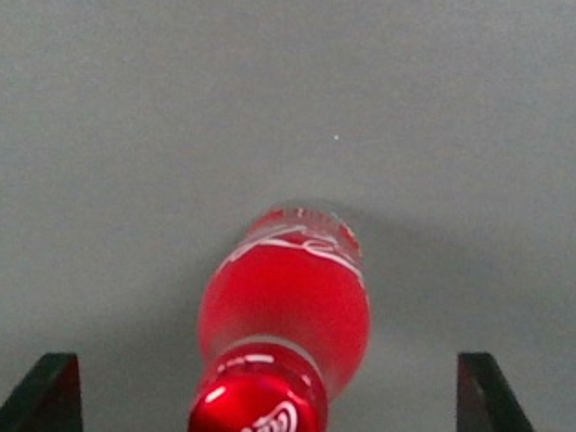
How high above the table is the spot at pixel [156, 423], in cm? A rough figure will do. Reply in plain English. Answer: It's 0 centimetres up.
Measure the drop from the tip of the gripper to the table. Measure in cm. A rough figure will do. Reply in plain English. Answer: The drop is 16 centimetres.
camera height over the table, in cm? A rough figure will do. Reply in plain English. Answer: The camera is at 32 centimetres.
